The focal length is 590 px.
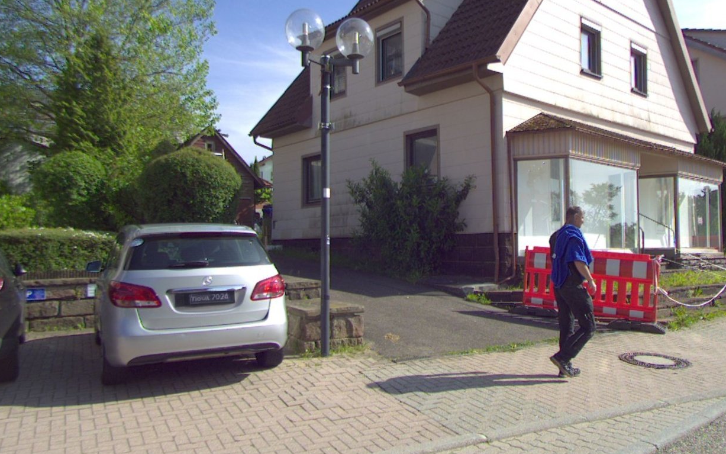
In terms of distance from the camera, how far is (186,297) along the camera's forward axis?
548 centimetres

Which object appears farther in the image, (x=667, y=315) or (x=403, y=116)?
(x=403, y=116)

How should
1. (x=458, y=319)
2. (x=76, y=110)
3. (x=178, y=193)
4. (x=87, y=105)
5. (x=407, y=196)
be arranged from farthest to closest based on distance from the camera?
(x=87, y=105)
(x=76, y=110)
(x=407, y=196)
(x=178, y=193)
(x=458, y=319)

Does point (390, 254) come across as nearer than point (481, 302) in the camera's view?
No

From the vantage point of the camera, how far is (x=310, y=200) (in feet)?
56.5

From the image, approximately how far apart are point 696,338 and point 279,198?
42.2 ft

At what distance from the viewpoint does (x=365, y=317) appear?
28.9 ft

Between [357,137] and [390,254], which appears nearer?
[390,254]

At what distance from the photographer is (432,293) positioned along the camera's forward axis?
1087 centimetres

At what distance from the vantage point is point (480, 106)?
474 inches

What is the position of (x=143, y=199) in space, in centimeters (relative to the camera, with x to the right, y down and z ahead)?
(-416, -50, 1139)

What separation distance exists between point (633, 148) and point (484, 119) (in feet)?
12.0

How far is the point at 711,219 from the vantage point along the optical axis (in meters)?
18.7

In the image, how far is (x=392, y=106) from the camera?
558 inches

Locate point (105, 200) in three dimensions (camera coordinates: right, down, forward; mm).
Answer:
(-5927, -570, 13864)

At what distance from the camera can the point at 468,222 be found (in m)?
12.3

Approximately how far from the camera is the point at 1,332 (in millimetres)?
5428

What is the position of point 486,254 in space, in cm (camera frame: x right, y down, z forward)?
(253, 55, 1186)

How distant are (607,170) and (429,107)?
474 centimetres

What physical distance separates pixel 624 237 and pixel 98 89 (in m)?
19.8

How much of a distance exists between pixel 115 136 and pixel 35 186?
36.2ft

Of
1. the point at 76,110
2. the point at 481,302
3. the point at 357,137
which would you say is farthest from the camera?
the point at 76,110

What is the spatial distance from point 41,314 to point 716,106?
68.0 ft
